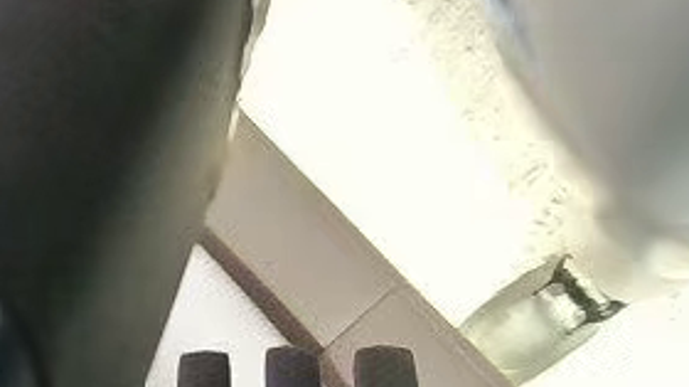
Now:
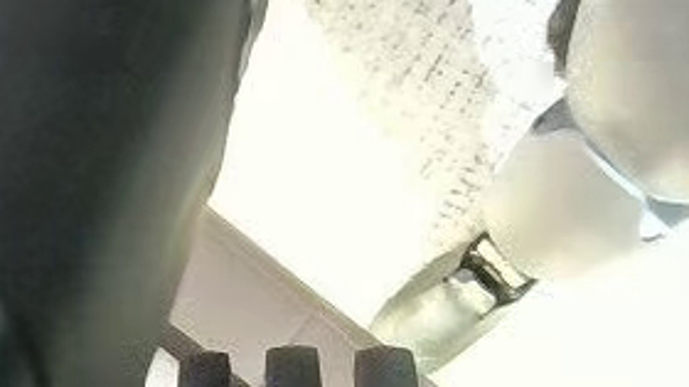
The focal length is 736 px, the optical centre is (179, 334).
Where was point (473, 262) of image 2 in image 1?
[565, 277]
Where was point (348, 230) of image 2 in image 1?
[444, 231]
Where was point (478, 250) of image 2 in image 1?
[566, 266]
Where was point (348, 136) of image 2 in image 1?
[460, 140]
